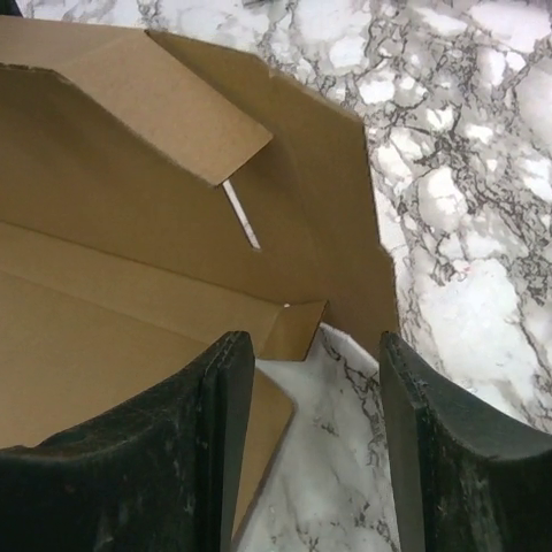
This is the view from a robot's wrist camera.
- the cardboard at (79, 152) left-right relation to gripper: Left.
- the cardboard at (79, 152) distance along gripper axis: 70 millimeters.
